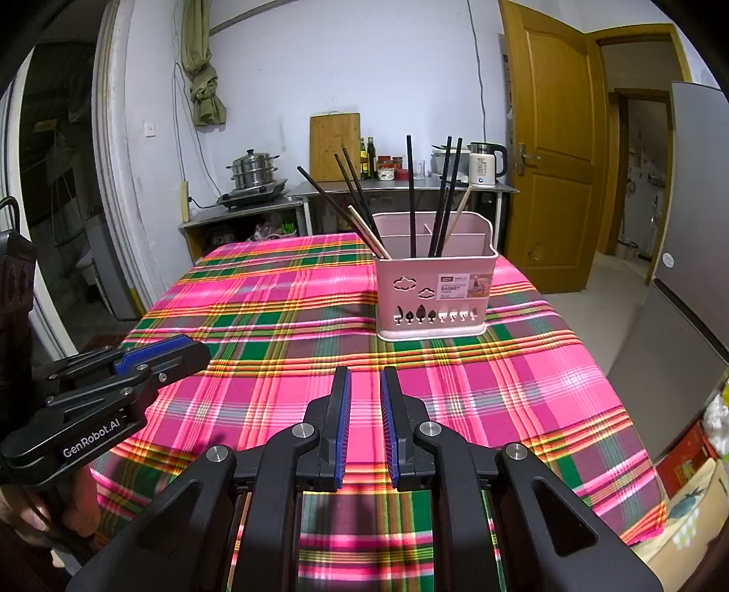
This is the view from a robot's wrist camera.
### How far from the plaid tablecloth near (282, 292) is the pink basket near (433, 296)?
approx 27.3 centimetres

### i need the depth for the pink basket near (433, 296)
Looks like 32.5 centimetres.

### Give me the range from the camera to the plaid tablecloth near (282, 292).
Around 48.0 centimetres.

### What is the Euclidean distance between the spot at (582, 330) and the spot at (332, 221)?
Approximately 171.6 centimetres.

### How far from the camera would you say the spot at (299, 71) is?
It's 126.6 centimetres away.

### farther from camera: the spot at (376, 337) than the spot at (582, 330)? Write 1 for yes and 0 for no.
0

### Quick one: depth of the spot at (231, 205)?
I'd say 132.1 centimetres.

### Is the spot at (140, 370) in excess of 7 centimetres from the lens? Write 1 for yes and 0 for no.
1

